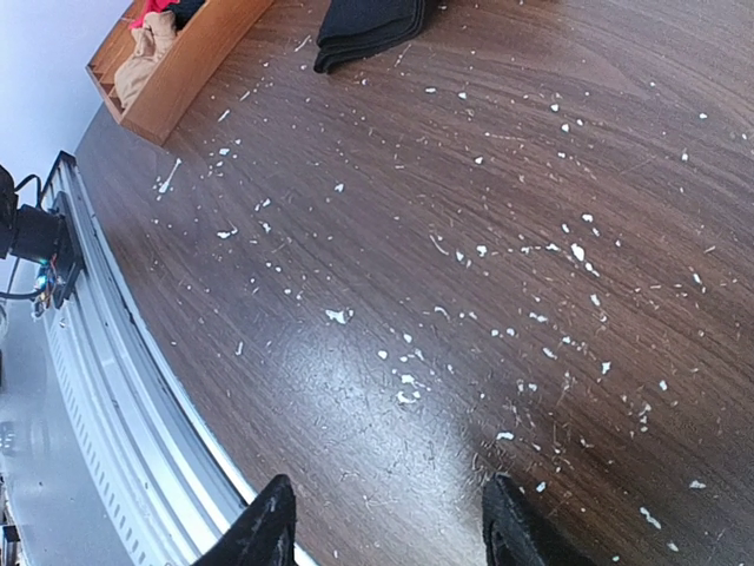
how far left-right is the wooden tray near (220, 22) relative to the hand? left 5.5 inches
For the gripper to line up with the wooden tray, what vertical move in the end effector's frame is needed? up 7.0 inches
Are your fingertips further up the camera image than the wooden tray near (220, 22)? no
